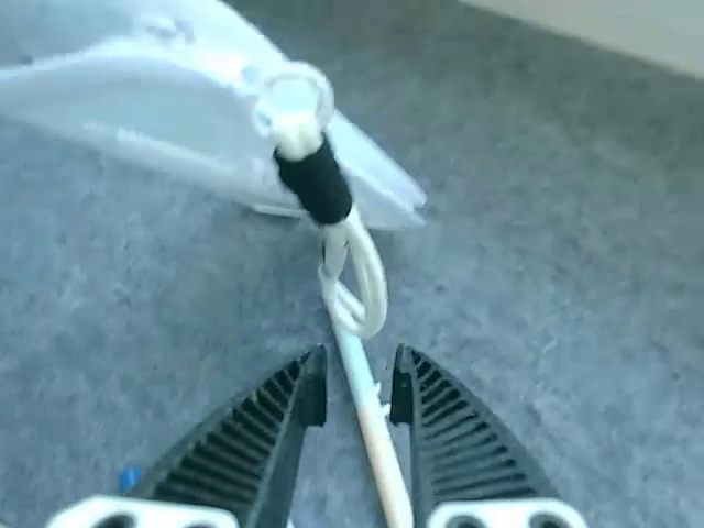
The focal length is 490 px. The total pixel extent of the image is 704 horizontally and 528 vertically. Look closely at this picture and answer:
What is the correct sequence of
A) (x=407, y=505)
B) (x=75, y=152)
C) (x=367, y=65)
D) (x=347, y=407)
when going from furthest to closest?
(x=367, y=65)
(x=75, y=152)
(x=347, y=407)
(x=407, y=505)

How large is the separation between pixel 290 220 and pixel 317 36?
0.709ft

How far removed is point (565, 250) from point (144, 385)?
0.255 m

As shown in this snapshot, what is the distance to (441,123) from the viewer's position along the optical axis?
1.231 ft

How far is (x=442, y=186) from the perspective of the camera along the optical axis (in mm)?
339

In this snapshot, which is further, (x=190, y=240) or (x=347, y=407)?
(x=190, y=240)

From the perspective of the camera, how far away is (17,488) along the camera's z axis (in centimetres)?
24.0

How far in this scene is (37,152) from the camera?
37.5 cm

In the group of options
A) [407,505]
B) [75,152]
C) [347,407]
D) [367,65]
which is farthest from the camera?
[367,65]

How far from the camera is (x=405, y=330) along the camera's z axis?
0.913ft

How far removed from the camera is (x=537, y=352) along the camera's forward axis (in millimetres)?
268

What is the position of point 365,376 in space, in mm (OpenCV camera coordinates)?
(1, 58, 256)

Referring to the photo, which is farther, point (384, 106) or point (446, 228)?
point (384, 106)

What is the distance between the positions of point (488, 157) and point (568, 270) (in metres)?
0.102

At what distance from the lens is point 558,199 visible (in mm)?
328

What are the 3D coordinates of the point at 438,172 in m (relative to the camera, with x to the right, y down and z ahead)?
(0.052, -0.065, 0.347)

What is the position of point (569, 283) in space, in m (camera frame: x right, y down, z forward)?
(0.120, 0.011, 0.292)

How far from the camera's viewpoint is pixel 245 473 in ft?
0.282

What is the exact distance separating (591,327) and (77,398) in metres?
0.280

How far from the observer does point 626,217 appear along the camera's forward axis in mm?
318

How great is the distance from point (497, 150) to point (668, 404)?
0.194 metres

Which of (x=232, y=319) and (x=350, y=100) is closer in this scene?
(x=232, y=319)

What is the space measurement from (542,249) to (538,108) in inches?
5.31
